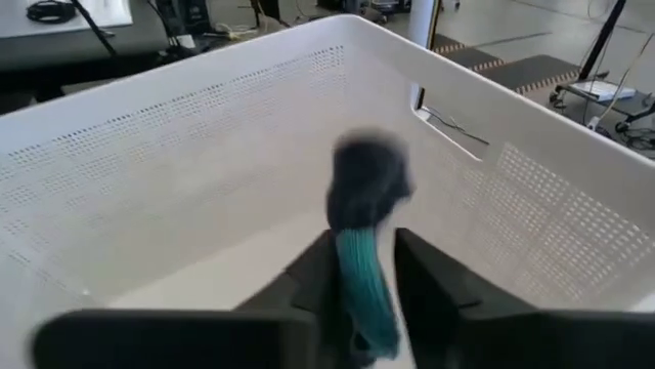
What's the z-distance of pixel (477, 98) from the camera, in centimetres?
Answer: 20.5
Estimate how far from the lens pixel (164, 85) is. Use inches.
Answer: 10.5
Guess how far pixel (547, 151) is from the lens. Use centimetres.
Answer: 17.9
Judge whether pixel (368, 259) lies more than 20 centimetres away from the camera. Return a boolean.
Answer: False
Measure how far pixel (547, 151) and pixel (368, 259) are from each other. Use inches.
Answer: 5.7
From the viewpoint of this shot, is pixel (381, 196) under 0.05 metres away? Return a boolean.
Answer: False
